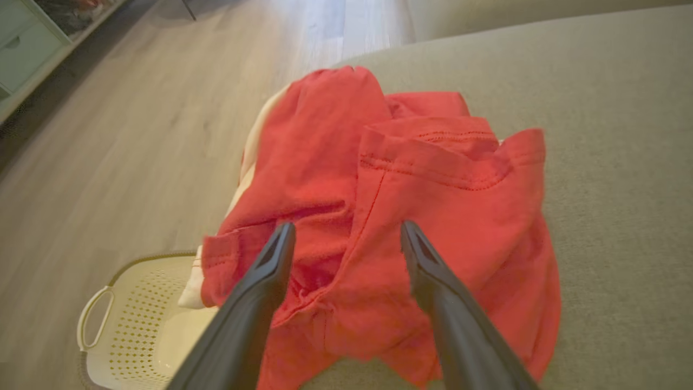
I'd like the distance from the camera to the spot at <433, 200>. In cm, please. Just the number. 14.5
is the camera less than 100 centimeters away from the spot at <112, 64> No.
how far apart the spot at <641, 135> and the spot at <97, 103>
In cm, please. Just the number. 187.9
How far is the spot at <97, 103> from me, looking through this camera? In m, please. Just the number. 1.291
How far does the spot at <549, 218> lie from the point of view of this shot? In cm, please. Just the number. 18.2
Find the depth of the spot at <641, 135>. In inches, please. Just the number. 7.8
